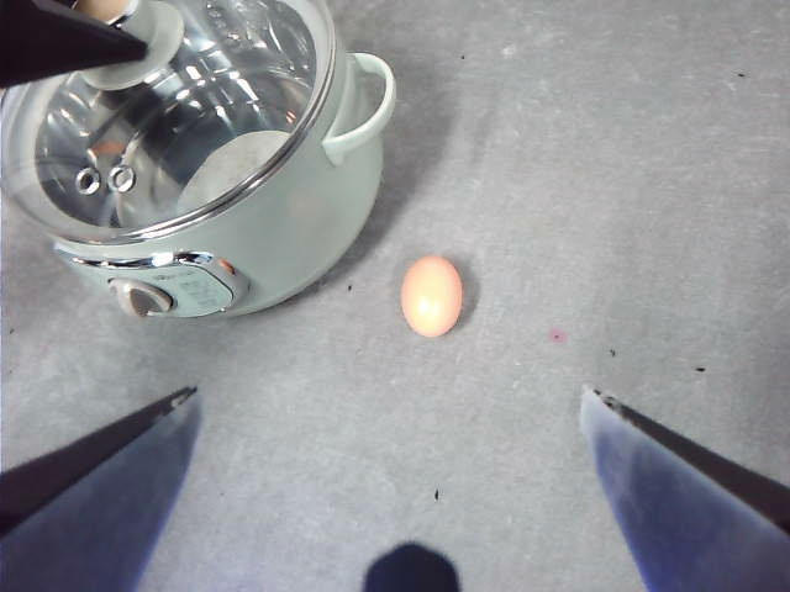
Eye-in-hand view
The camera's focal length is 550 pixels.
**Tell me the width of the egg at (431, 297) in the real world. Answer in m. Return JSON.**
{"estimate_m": 0.043}

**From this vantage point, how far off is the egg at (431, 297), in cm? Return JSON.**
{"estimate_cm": 37.1}

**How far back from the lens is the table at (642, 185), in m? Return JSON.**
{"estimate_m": 0.409}

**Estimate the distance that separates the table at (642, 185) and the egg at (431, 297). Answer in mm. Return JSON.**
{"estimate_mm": 181}

